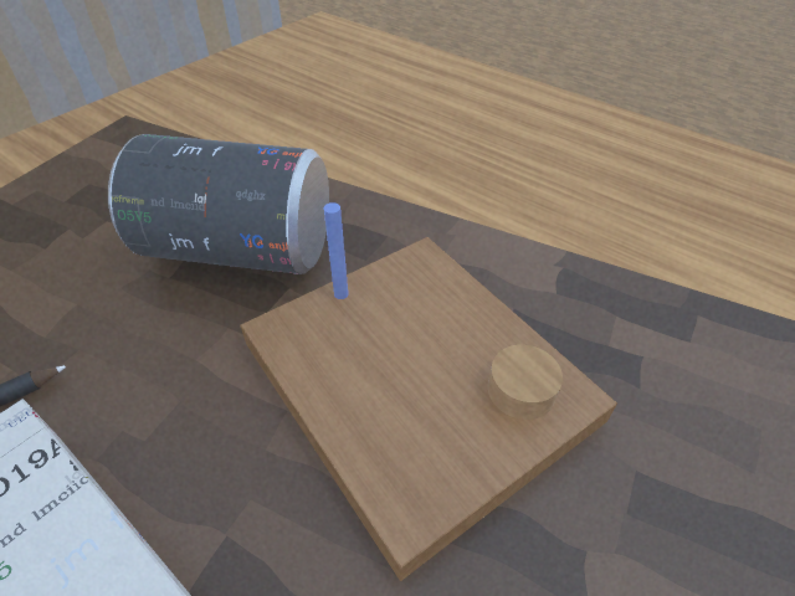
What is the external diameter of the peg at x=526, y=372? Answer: 3.3 centimetres
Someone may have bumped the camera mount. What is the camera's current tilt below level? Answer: 47°
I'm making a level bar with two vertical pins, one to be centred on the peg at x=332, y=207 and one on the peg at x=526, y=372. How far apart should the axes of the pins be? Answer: 11.1 centimetres
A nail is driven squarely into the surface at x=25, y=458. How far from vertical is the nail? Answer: 0°
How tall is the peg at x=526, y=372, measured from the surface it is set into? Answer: 1.5 centimetres
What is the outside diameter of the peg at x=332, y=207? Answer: 0.8 centimetres
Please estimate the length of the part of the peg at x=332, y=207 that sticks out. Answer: 6.0 centimetres
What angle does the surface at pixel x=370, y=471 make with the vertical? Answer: 90°
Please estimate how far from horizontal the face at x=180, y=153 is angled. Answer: 7°
